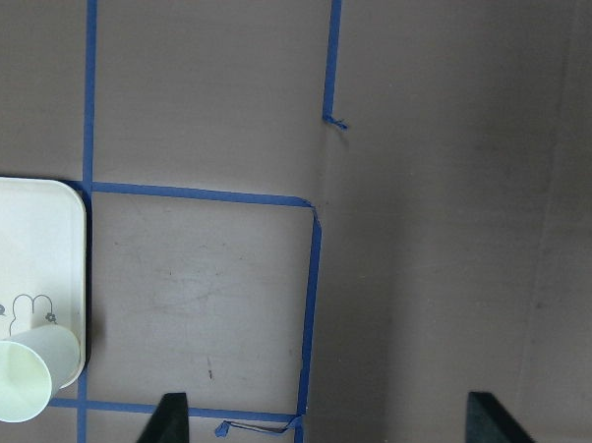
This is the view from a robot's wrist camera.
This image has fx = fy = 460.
(1) Straight-line distance, gripper fingertips to the white cup? Use inches. A rough figure will do. Number only.
Solution: 17
(2) Q: how far are the fingertips from the cream plastic tray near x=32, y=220? Use inches. A rough figure will do. Number only.
Solution: 17
